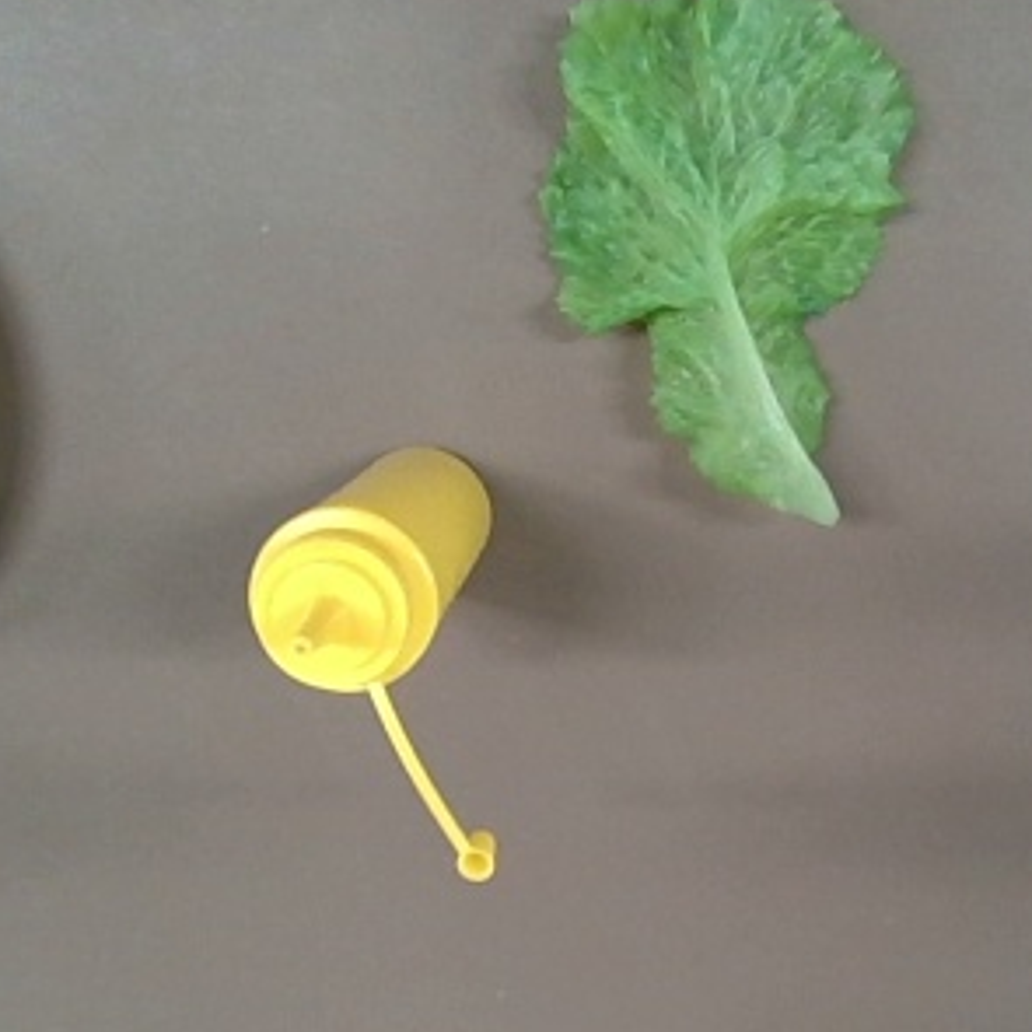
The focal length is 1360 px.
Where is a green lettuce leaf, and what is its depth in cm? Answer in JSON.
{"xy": [718, 194], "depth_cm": 42.1}
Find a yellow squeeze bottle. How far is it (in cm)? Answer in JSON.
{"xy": [351, 585], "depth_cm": 32.7}
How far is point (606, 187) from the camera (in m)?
0.434
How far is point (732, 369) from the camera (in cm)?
43.0
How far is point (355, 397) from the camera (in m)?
0.460
